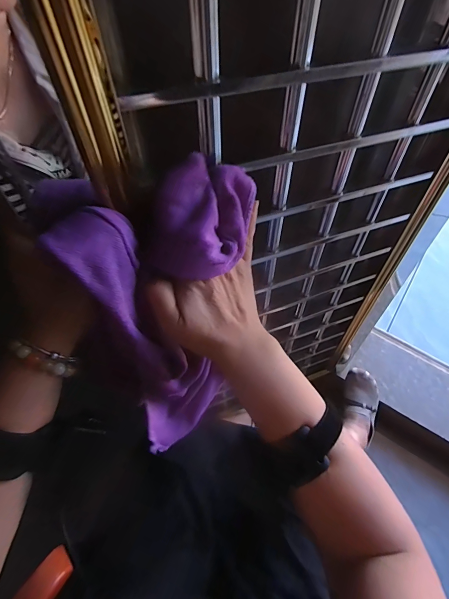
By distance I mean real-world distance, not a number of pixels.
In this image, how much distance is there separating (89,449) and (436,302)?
1403 mm

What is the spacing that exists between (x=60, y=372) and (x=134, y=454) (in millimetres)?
216

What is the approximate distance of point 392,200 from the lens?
422 millimetres

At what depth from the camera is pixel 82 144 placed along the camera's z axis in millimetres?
213

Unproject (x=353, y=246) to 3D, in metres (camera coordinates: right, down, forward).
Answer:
(0.178, -0.074, 0.446)

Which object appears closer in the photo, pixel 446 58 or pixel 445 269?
pixel 446 58

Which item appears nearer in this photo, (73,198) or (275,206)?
(73,198)

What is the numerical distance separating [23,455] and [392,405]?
0.860m

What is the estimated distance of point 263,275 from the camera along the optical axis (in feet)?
1.354

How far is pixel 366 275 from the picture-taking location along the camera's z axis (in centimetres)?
51.9

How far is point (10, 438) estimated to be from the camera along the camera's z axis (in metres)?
0.280

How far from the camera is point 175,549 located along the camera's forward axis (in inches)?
17.41

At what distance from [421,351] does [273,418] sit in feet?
2.945

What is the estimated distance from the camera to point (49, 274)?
0.243 meters

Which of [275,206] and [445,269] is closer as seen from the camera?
[275,206]

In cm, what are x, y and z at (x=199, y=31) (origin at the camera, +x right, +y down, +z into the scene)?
(-1.4, -15.9, 19.5)

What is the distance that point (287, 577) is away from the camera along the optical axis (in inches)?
16.68

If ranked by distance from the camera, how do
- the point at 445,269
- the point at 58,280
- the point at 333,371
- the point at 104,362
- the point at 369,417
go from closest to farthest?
the point at 58,280
the point at 104,362
the point at 369,417
the point at 333,371
the point at 445,269

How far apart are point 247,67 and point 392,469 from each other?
1040mm

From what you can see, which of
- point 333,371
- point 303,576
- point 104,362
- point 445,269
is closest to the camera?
point 104,362

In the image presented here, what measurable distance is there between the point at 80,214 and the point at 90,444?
0.207m

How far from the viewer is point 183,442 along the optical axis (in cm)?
48.8

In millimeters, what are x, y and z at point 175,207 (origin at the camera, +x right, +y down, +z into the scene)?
(-36, -70, 253)
